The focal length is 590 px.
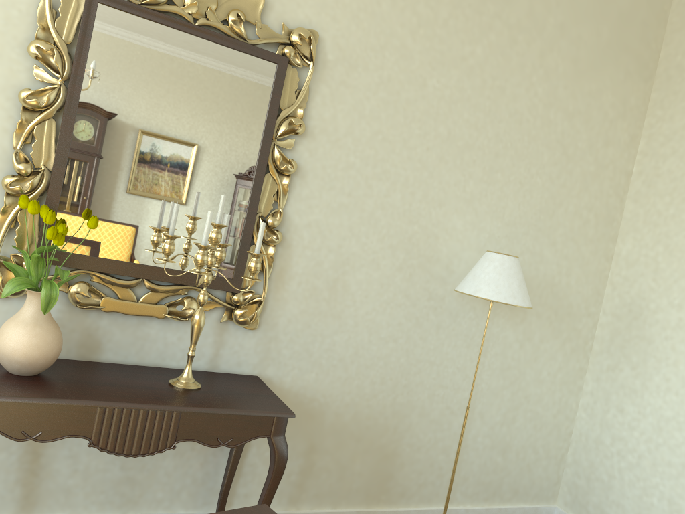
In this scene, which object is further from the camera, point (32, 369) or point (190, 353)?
point (190, 353)

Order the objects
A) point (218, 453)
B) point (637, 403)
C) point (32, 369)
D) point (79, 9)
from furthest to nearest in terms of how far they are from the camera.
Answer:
1. point (637, 403)
2. point (218, 453)
3. point (79, 9)
4. point (32, 369)

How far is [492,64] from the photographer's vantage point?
3103 mm

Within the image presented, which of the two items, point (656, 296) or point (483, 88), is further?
point (656, 296)

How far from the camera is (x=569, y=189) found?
3446 mm

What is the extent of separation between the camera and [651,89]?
3634mm

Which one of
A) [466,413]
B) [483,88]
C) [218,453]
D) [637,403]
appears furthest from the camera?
[637,403]

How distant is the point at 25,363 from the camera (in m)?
1.99

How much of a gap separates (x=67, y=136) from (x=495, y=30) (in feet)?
7.04

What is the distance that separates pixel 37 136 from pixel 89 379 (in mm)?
918

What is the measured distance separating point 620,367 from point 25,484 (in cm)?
313

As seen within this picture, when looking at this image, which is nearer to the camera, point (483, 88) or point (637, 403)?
point (483, 88)

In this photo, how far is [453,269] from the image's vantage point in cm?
316

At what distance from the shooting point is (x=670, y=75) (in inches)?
139

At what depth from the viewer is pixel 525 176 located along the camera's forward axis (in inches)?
130

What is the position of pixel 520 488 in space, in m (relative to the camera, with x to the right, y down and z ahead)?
(1.08, 1.40, 3.58)

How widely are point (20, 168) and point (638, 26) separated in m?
3.39

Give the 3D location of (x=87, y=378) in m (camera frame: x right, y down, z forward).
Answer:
(-0.92, 0.44, 2.15)

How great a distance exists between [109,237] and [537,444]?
2.73 m

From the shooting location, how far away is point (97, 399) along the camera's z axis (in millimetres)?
1963

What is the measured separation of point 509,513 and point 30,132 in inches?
127

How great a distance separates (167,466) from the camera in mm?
2622

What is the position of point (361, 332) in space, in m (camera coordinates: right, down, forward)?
(0.10, 0.38, 2.96)
